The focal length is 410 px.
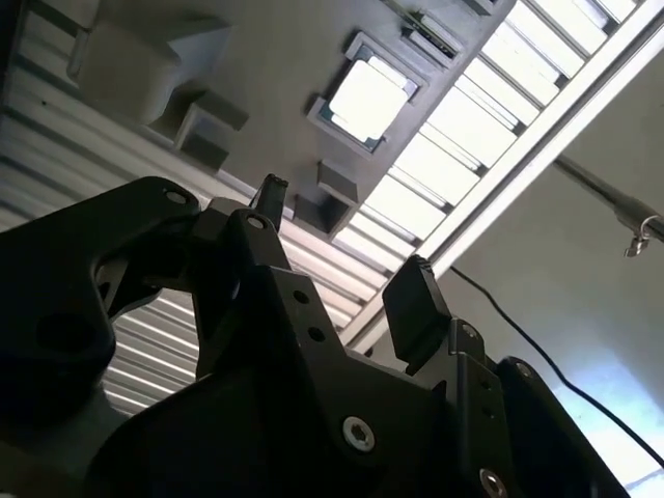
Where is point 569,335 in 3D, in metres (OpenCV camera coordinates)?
(0.889, 0.327, 1.522)

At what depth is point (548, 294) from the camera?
1413mm

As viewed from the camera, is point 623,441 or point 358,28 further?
point 623,441

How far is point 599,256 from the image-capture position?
131.8cm

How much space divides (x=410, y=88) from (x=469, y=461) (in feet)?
0.825

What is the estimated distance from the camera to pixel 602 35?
0.897 ft

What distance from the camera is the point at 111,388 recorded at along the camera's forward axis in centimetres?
44.8

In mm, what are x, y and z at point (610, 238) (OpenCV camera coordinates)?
(857, -31, 1246)

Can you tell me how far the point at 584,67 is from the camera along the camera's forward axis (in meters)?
0.282

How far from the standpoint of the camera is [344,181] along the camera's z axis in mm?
307

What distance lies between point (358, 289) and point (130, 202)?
303 millimetres

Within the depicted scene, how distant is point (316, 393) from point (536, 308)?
1.561 m

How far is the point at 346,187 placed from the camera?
0.299 m

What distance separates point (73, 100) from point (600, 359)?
74.47 inches

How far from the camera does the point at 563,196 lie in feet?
3.662

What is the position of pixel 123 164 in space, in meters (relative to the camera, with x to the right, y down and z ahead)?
(-0.160, -0.065, 0.315)

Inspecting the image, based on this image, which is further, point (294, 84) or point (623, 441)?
point (623, 441)

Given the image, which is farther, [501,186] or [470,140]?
[501,186]

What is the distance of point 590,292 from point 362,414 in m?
1.618

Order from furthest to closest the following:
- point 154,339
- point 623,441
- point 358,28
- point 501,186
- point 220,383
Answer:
1. point 623,441
2. point 154,339
3. point 501,186
4. point 358,28
5. point 220,383

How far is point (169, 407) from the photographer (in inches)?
2.45

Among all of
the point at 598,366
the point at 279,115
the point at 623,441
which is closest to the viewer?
the point at 279,115

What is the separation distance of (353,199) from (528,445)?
0.212 meters
